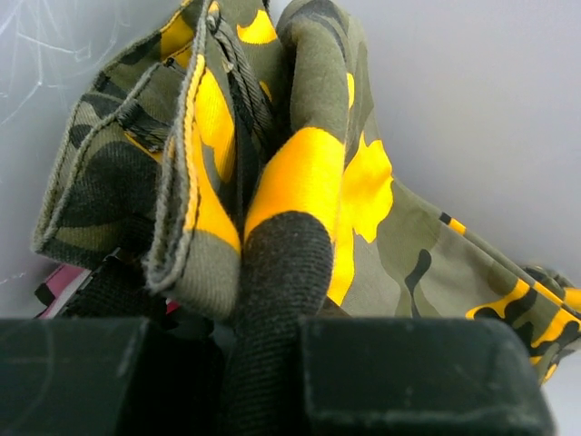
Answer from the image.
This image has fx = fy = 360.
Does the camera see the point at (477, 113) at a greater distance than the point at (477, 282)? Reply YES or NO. NO
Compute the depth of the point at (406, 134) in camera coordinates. roughly 272 mm
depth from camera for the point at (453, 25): roughly 217 mm
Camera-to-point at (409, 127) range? roughly 267 mm
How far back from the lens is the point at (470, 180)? roughly 268 mm
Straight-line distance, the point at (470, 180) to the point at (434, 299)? roughly 94 mm
